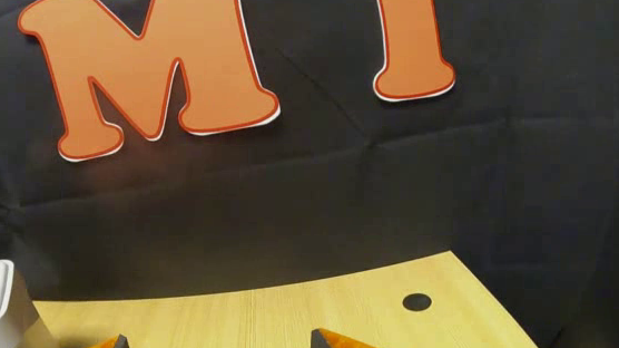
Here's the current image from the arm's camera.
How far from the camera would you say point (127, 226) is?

Approximately 0.499 m.

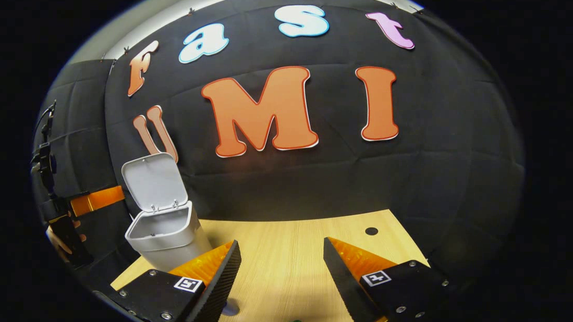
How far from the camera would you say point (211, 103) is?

Approximately 0.455 m.

